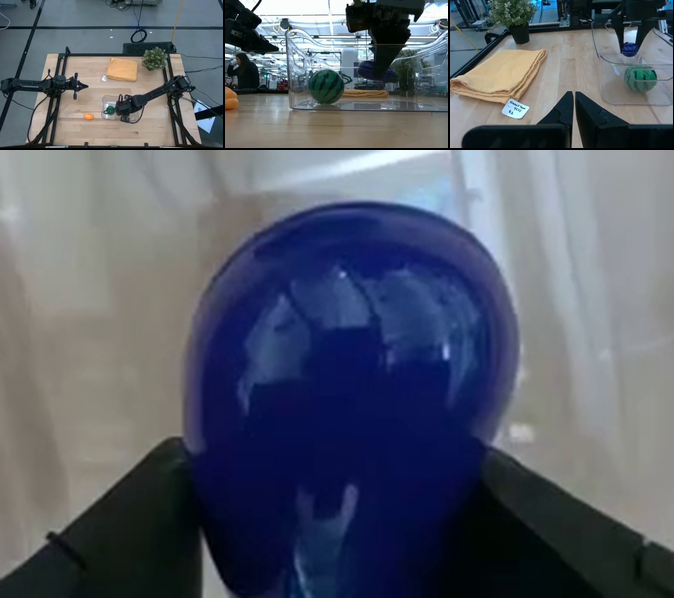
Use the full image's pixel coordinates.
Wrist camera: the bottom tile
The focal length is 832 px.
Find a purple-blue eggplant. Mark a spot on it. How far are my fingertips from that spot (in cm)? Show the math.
Where the fingertips would meet: at (318, 470), depth ≈ 10.9 cm
Purple-blue eggplant: at (349, 378), depth ≈ 8.2 cm
Ahead = object depth − fingertip depth = 8.2 − 10.9 = -2.7 cm
Right of the fingertips ≈ 0.1 cm
Down from the fingertips ≈ -1.4 cm
Straight-line distance = √(ahead² + right² + down²) = √((-2.7)² + 0.1² + (-1.4)²) = 3.0 cm
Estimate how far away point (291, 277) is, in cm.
8.6
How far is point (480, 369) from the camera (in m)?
0.085
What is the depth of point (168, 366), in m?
0.158
